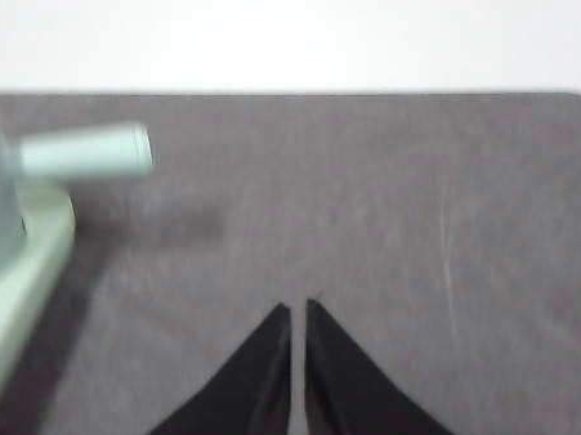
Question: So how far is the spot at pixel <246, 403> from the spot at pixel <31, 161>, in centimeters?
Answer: ~30 cm.

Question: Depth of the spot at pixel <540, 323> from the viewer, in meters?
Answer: ~0.39 m.

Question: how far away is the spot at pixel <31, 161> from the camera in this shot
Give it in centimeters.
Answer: ~34 cm.

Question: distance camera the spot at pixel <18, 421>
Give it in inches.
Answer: ~13 in.

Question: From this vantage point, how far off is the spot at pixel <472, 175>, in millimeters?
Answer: ~549 mm.

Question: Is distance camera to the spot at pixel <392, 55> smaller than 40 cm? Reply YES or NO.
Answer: NO.

